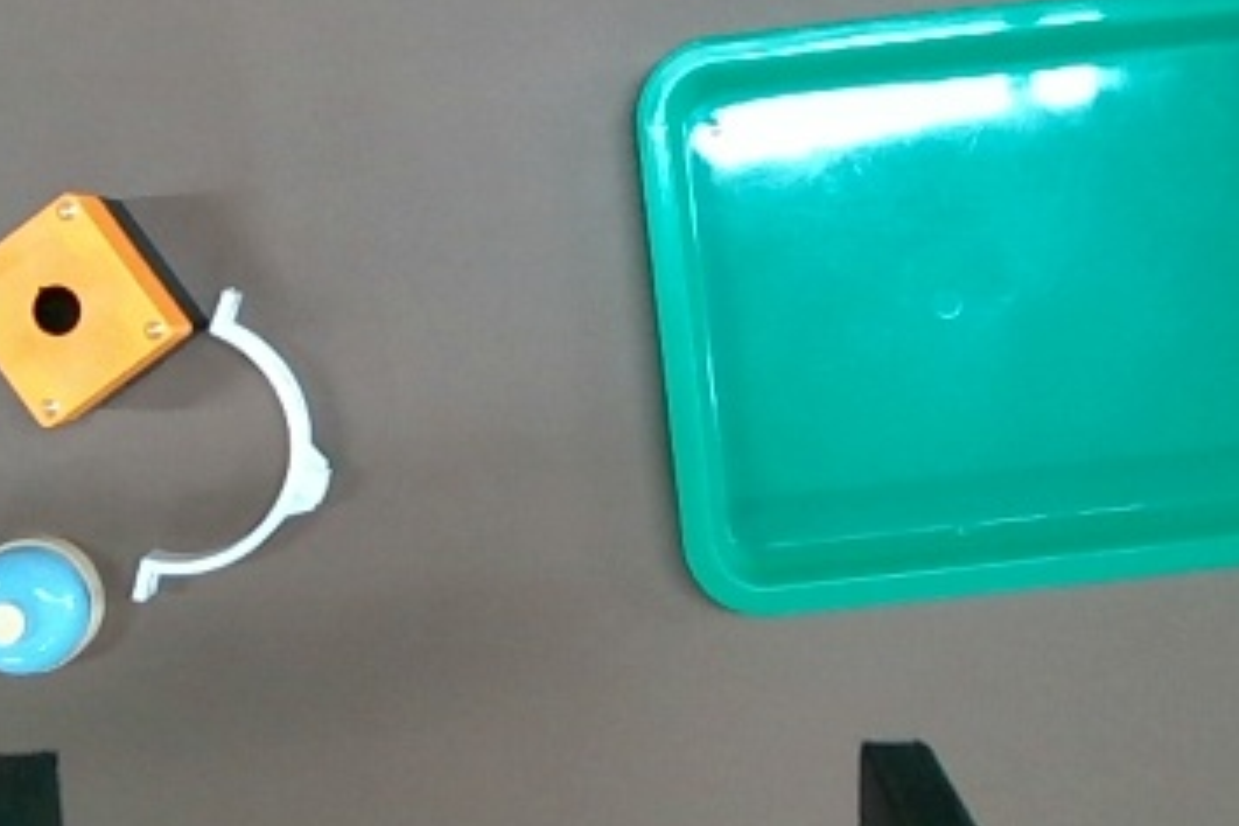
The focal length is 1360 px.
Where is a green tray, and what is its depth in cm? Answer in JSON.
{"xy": [1027, 281], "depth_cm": 63.6}
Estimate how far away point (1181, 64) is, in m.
0.632
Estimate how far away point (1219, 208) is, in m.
0.634
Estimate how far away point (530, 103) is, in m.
0.640
